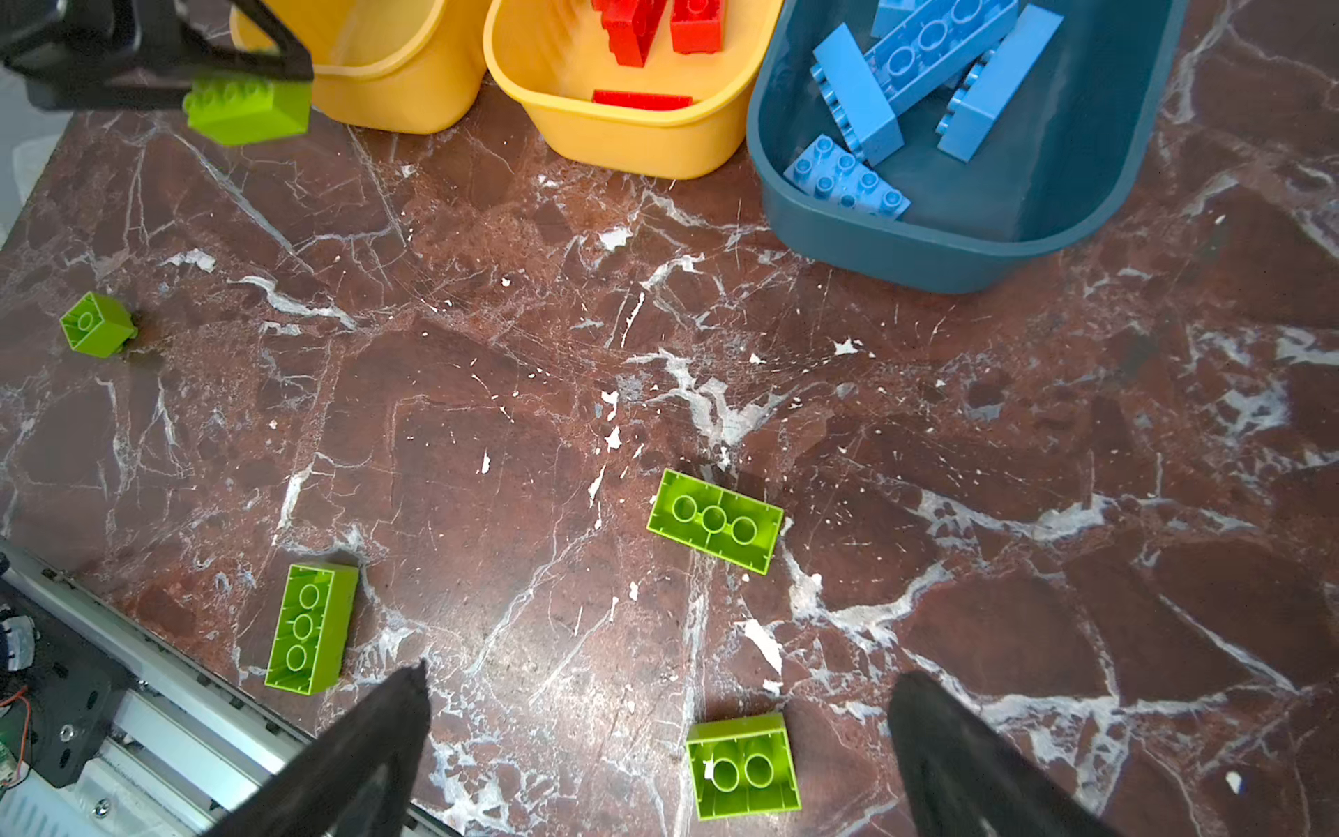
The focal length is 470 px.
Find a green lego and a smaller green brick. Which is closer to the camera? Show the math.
Green lego: at (304, 658), depth ≈ 28.1 cm
Smaller green brick: at (718, 521), depth ≈ 24.6 cm
Comparison: 24.6 < 28.1
Closer: smaller green brick
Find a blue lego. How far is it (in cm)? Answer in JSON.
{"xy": [862, 111], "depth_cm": 25.5}
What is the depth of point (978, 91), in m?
0.244
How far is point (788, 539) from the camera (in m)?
0.255
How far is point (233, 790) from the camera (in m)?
0.286
